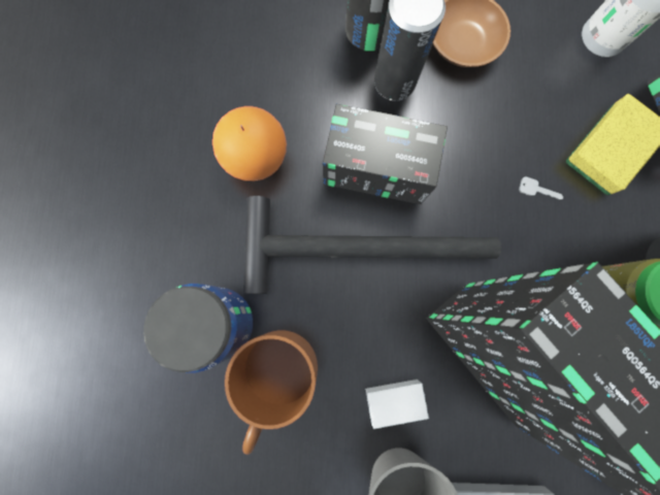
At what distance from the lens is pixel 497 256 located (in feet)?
1.495

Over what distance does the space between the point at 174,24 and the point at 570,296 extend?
1.787 ft

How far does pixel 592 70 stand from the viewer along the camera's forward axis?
0.510m

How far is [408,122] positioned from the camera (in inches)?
16.64

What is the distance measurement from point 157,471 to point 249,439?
146mm

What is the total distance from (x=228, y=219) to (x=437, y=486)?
365mm

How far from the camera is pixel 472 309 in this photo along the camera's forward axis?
0.349m

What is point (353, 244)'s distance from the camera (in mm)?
451

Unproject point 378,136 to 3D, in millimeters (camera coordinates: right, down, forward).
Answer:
(51, -116, 420)

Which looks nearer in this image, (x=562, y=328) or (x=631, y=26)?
(x=562, y=328)

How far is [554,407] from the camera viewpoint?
11.09 inches

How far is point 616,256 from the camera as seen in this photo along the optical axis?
47.6 centimetres

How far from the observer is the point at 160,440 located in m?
0.445

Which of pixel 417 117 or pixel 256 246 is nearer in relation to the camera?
pixel 256 246

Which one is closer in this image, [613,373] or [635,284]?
[613,373]

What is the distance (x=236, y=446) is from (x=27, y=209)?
37.3 centimetres

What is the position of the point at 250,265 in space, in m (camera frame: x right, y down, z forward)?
(-0.089, 0.020, 0.448)

